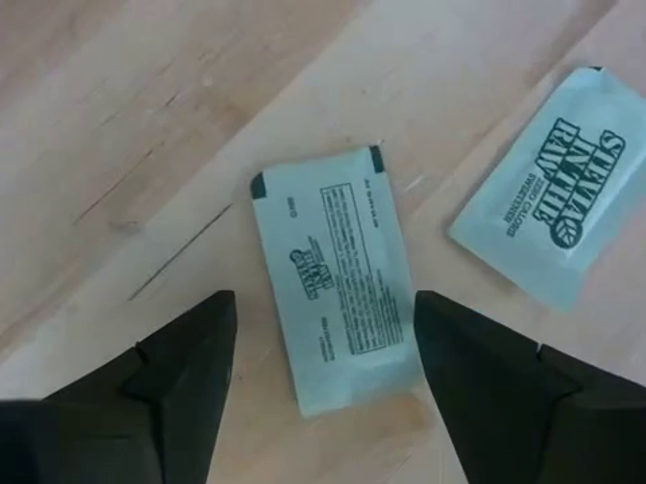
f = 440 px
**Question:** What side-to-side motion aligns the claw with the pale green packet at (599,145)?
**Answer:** 73 mm to the right

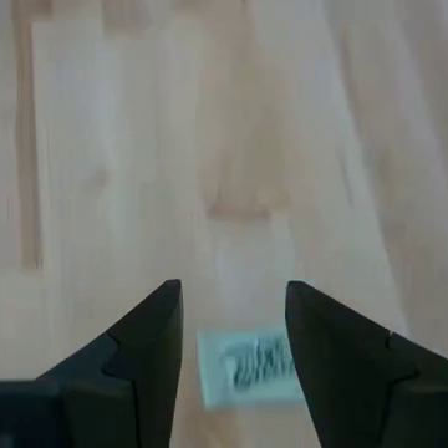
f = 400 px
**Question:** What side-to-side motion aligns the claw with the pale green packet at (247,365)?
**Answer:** 13 mm to the right

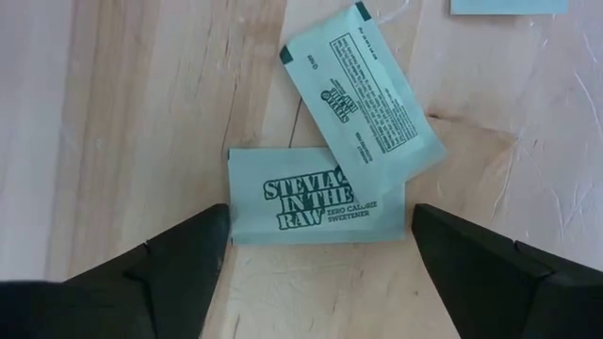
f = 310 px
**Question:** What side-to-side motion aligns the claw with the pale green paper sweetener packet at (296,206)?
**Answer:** 11 mm to the left

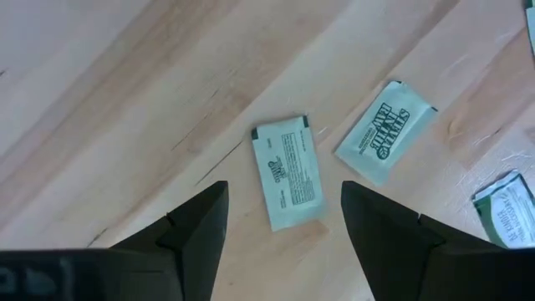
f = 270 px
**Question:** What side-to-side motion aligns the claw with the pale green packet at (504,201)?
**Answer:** 155 mm to the right

